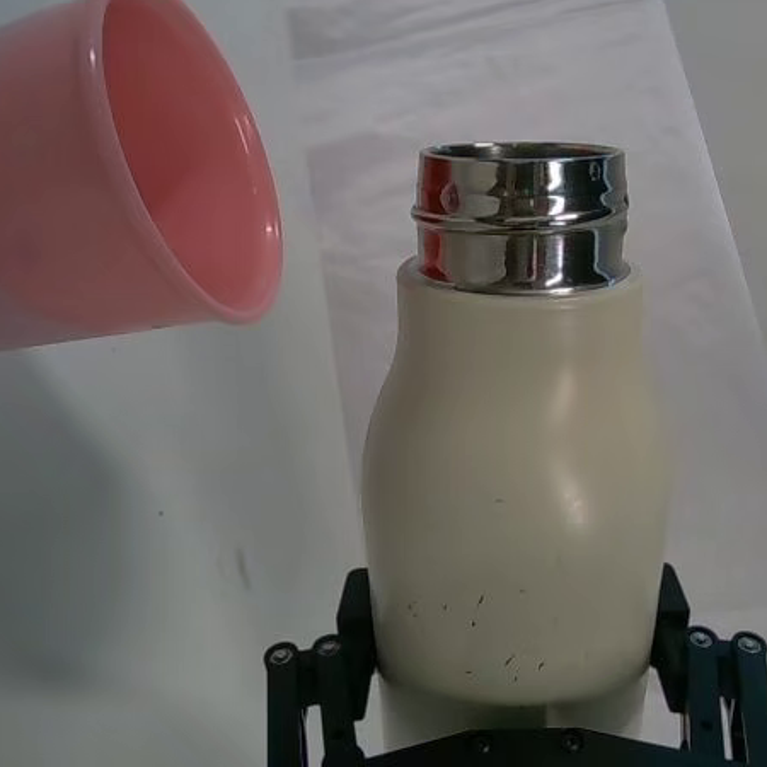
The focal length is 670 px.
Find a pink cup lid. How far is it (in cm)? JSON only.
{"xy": [104, 171], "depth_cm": 10.1}
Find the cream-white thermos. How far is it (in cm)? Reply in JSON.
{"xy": [515, 498], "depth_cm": 12.4}
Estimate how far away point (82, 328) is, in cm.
12.9
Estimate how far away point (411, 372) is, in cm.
13.0
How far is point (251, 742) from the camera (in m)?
0.256
